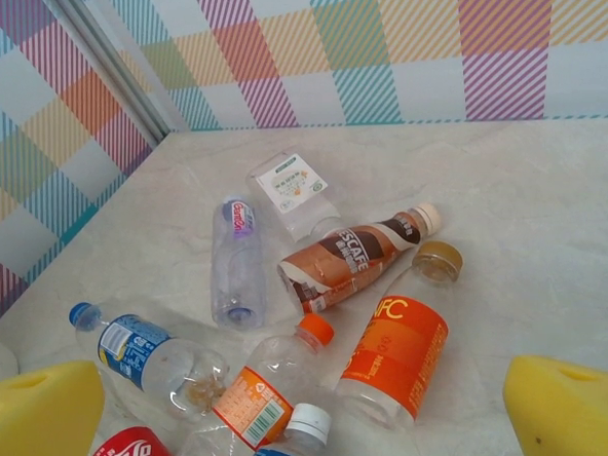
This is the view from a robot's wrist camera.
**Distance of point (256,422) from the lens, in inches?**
Around 11.5 in.

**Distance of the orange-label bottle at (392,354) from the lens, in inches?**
Around 11.1 in.

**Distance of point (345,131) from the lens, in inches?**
Around 23.3 in.

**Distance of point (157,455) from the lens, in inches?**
Around 12.0 in.

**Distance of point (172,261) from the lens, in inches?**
Around 20.8 in.

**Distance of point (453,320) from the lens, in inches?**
Around 13.6 in.

